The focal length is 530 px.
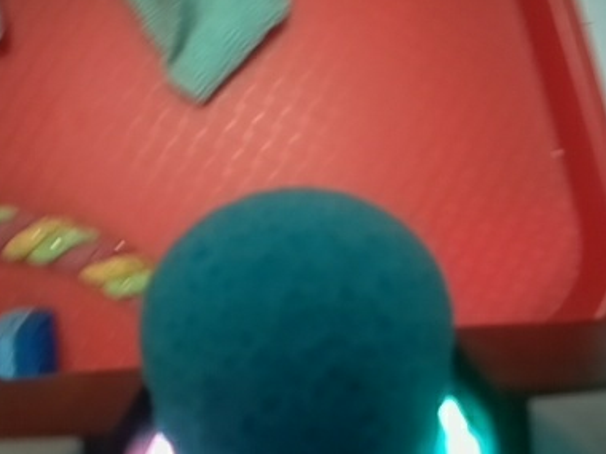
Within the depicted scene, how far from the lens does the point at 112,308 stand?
0.212 meters

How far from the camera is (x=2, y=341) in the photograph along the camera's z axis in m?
0.190

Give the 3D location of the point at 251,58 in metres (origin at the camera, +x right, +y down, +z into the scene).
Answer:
(-0.021, -0.069, 0.214)

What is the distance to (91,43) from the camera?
0.693 ft

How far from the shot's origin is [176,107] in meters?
0.213

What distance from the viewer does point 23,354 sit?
194 mm

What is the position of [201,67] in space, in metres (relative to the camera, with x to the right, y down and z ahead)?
(-0.040, -0.063, 0.205)

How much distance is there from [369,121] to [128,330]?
0.130m

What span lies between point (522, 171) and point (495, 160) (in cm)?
1.3

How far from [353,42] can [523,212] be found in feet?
0.333

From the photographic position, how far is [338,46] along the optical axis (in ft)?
0.711

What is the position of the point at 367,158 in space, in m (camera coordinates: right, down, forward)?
(0.027, -0.028, 0.217)

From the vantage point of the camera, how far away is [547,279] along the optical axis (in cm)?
21.8

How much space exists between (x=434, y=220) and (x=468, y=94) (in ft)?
0.182

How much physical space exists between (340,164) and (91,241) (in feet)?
0.339

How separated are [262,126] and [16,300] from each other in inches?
4.81

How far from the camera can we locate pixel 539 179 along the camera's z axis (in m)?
0.221

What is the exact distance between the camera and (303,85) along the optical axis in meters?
0.216
